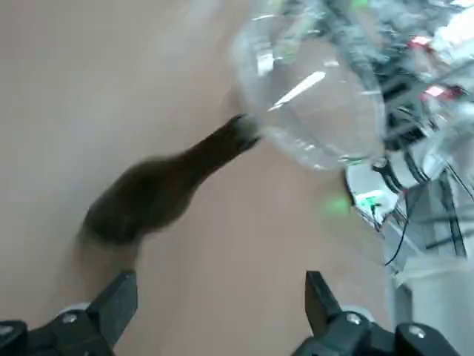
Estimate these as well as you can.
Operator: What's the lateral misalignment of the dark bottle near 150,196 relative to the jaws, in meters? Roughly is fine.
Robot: 0.09 m to the left to line up with the dark bottle near 150,196.
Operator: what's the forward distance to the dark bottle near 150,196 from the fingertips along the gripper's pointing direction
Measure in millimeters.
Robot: About 152 mm.
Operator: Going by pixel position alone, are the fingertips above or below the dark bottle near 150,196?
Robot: In the picture, the fingertips are below the dark bottle near 150,196.
